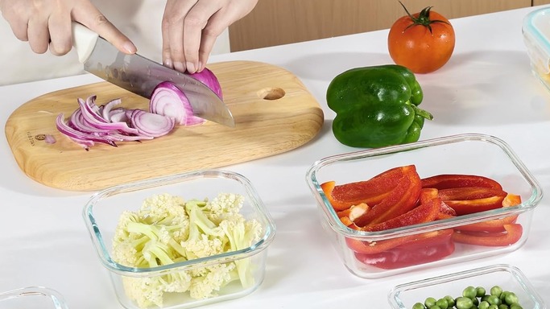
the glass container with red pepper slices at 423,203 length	19 cm.
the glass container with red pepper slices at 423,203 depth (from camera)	116 cm.
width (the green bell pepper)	8 cm.
